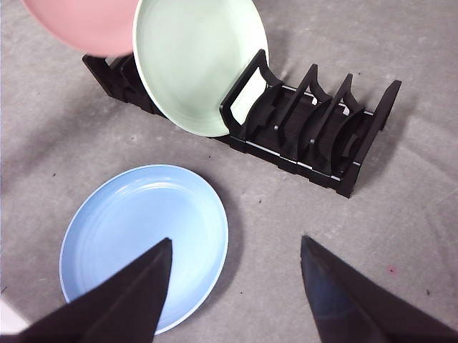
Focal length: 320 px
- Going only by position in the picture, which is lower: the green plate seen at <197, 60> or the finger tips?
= The finger tips.
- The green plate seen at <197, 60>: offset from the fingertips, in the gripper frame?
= 4.7 centimetres to the left, then 5.5 centimetres up, then 32.3 centimetres forward.
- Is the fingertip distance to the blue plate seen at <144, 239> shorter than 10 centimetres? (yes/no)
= No.
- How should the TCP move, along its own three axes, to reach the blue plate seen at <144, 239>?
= 11.0 centimetres to the left, then 14.8 centimetres down, then 23.0 centimetres forward.
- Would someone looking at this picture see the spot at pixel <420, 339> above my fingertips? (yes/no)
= No.
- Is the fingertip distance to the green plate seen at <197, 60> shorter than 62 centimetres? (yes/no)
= Yes.
